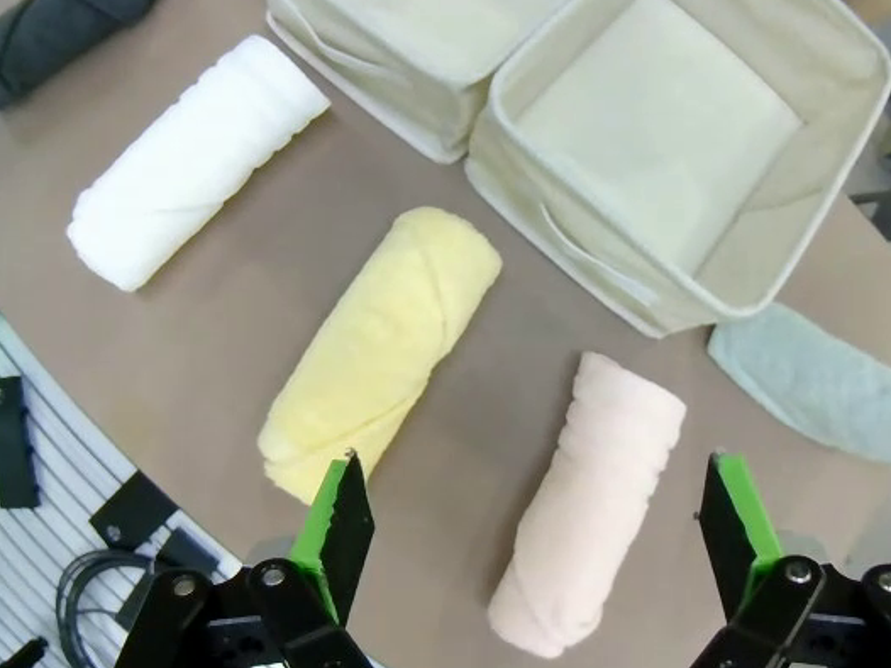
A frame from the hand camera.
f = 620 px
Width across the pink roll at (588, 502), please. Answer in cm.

8.2 centimeters.

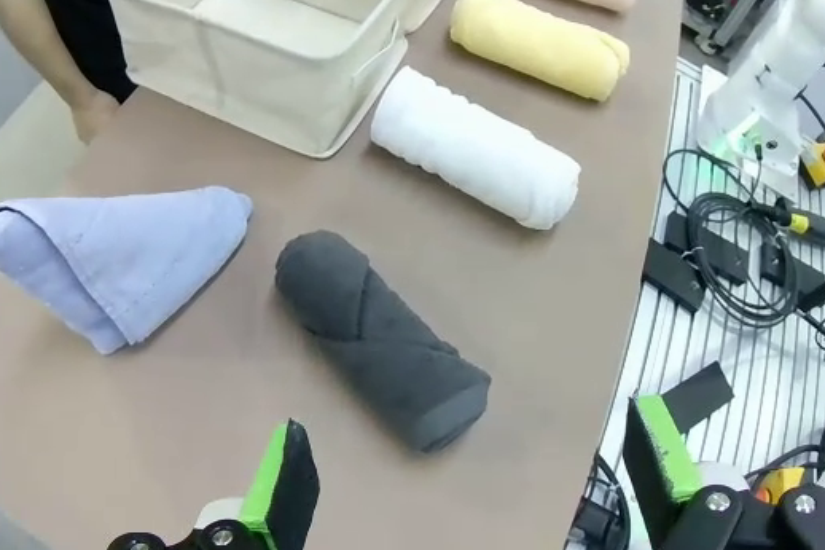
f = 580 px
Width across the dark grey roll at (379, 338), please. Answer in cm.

7.3 centimeters.

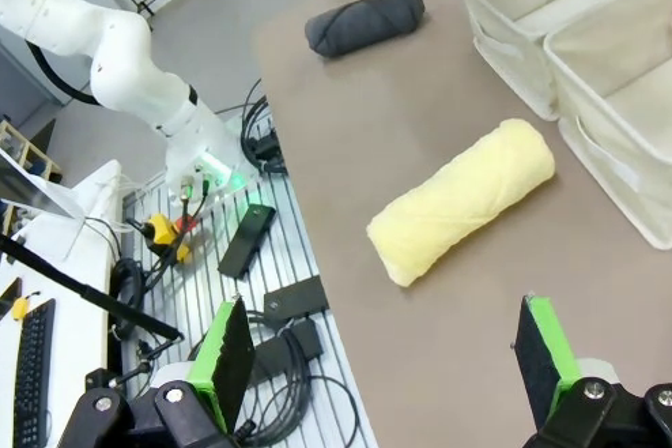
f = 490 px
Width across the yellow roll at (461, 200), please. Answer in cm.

7.6 centimeters.

